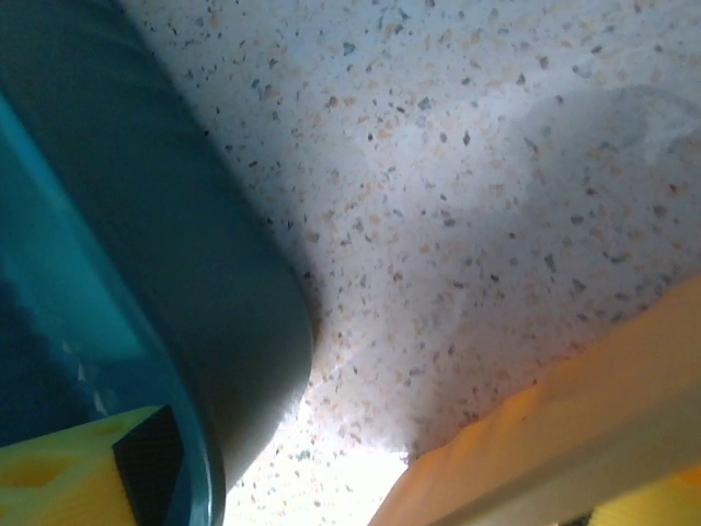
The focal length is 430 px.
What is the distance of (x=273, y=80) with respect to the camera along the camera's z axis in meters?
0.126

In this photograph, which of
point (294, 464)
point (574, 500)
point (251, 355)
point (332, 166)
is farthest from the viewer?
point (294, 464)

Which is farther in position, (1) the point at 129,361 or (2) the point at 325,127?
(1) the point at 129,361

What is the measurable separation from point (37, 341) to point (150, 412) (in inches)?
5.74

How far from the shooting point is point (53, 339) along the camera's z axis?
192 millimetres

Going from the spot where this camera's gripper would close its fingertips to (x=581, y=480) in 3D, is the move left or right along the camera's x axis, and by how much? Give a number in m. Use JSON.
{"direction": "right", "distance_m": 0.039}

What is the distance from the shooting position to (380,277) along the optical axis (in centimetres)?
12.7

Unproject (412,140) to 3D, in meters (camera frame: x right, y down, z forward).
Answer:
(0.016, -0.034, 0.113)

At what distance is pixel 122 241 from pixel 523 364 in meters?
0.101

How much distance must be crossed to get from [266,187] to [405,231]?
48 millimetres

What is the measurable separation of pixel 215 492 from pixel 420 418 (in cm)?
7.0

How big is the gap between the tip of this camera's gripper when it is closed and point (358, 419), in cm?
5.3

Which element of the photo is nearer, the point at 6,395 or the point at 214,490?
the point at 214,490

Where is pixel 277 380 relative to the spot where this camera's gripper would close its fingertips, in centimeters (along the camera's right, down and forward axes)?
(-2.1, -0.4, 2.2)

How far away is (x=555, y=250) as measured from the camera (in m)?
0.104

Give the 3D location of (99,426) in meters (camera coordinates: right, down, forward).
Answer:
(-0.047, 0.030, 0.079)

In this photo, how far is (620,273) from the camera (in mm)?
99

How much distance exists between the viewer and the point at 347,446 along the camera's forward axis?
149 millimetres

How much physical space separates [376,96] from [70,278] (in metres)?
0.150

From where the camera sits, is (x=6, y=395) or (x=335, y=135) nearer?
(x=335, y=135)

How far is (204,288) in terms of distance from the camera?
10.0 centimetres

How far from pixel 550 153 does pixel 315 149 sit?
0.208ft

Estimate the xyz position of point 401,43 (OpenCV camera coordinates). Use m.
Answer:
(0.013, -0.057, 0.109)

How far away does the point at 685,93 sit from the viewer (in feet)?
0.288

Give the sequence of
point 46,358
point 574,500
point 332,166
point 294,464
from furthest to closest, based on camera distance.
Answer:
point 46,358
point 294,464
point 332,166
point 574,500

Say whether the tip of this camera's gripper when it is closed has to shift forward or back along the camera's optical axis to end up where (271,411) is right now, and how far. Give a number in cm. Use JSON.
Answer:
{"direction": "forward", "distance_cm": 2.2}

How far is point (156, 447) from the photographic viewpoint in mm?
83
